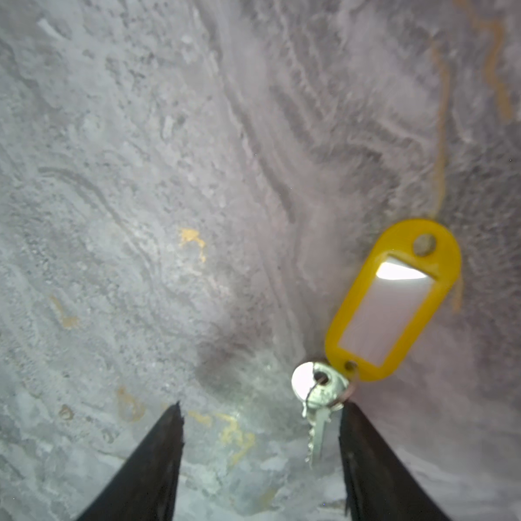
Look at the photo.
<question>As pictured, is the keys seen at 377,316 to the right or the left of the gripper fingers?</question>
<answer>Right.</answer>
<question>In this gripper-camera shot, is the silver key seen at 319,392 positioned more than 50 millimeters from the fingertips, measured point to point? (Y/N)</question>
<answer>N.</answer>
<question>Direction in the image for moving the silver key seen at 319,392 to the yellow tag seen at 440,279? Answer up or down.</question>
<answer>Up.</answer>
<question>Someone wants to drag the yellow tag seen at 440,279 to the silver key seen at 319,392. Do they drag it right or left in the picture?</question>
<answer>Left.</answer>
